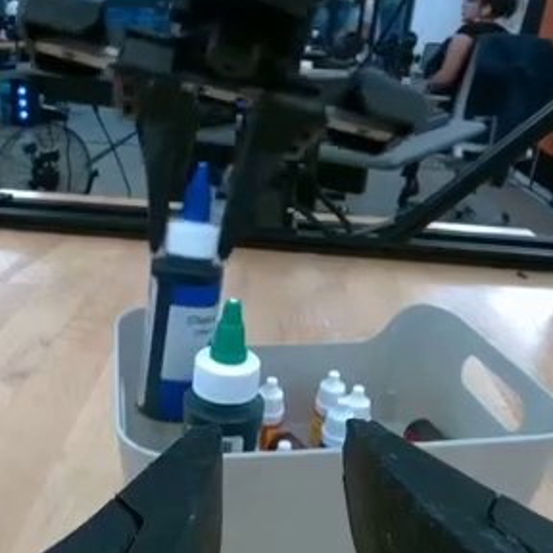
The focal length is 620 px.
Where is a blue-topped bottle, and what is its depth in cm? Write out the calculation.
Location: (187, 271)
Opposite edges: (169, 419), (200, 163)
Apparent size = sqrt((200 - 169)**2 + (419 - 163)**2) = 258 px
True size ~ 11.9 cm
Distance from the camera = focal length * true size / apparent size = 620 * 11.9 / 258 = 28.6 cm
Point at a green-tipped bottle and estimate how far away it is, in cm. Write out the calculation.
Location: (225, 406)
Opposite edges: (194, 376), (260, 376)
Apparent size = 260 - 194 = 66 px
True size ~ 2.6 cm
Distance from the camera = focal length * true size / apparent size = 620 * 2.6 / 66 = 24.4 cm
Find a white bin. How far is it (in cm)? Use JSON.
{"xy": [288, 552], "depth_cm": 24.7}
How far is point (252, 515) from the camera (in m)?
0.234
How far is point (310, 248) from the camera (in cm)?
68.4
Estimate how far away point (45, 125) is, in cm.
347.1
